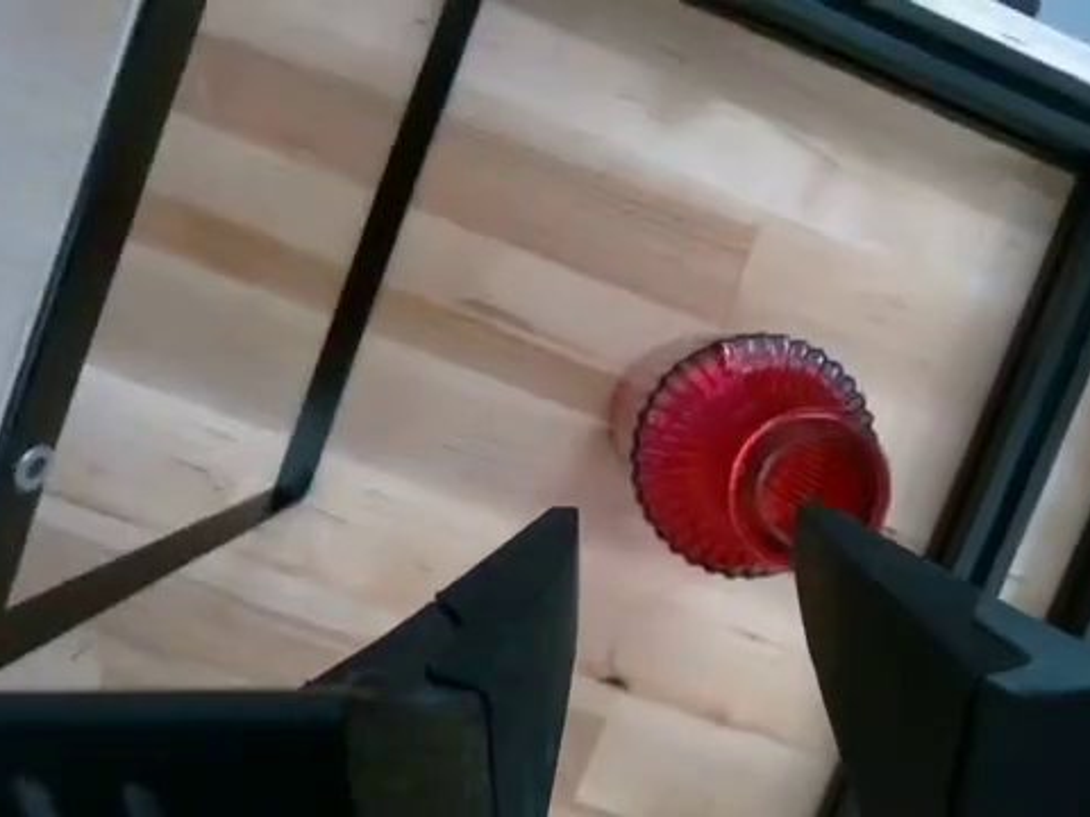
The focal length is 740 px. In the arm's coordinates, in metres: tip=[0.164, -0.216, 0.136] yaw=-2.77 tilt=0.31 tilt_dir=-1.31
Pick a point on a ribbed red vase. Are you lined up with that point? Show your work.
Ribbed red vase: pixel (739, 416)
Going straight down, the gripper lands at: (667, 492)
Error right in the image ≈ 0.013 m
Error up in the image ≈ 0.015 m
Image right, in the arm's axes = (cos(yaw), sin(yaw)) = (cos(-2.77), sin(-2.77)) = (-0.932, -0.363)
Image up, in the arm's axes = (-sin(yaw), cos(yaw)) = (0.363, -0.932)
Move = error right · image right + error up · image up = 0.013 · (-0.932, -0.363) + 0.015 · (0.363, -0.932) = (-0.007, -0.019) m
Goal = tip + move = (0.164, -0.216) + (-0.007, -0.019) = (0.157, -0.235) m
Length of the move = √((-0.007)² + (-0.019)²) = 0.02025 m
Lined up (within 0.02 m)? 0.02025 ≥ 0.02, so no
